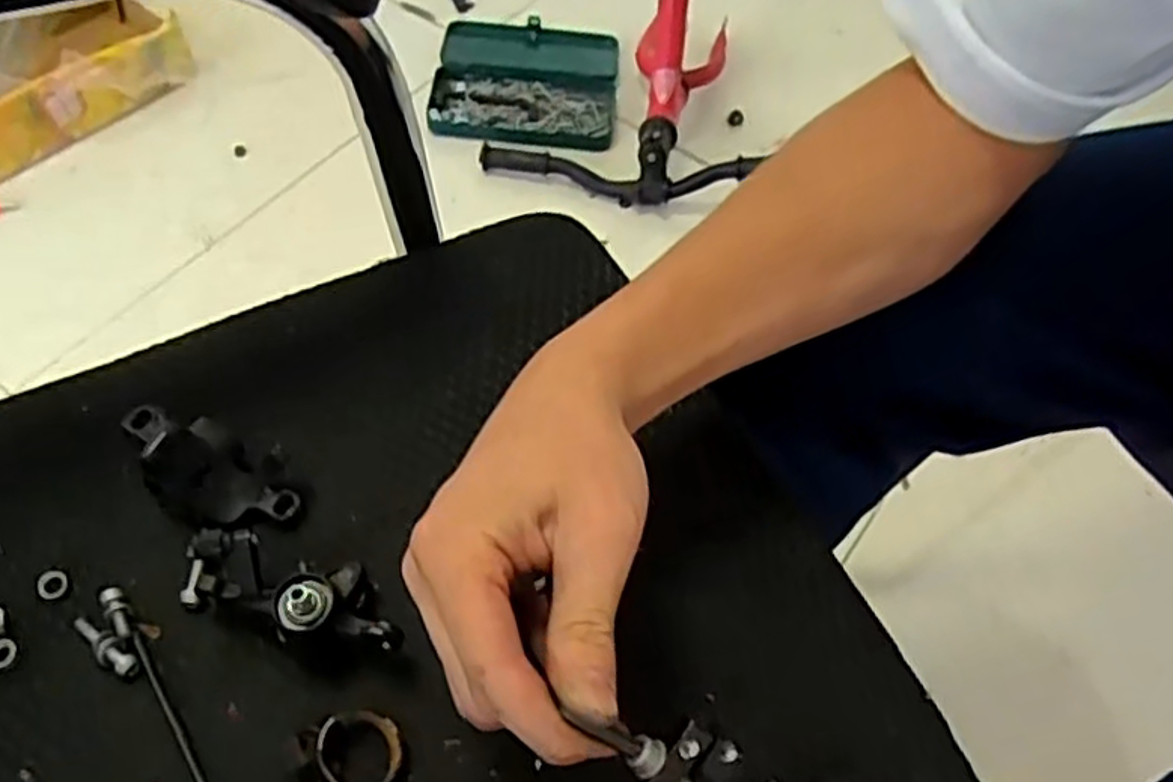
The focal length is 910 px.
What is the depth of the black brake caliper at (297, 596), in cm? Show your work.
Edge pixels: (186, 562), (402, 634)
Real size ~ 9.0 cm
Size in pixels = sqrt((402 - 186)**2 + (634 - 562)**2) = 228 px
Distance from the camera = focal length * real size / size in pixels = 910 * 9.0 / 228 = 35.9 cm
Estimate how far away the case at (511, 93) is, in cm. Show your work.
Edge pixels: (432, 85), (617, 85)
Real size ~ 25.1 cm
Size in pixels = 617 - 432 = 185 px
Distance from the camera = focal length * real size / size in pixels = 910 * 25.1 / 185 = 123.5 cm
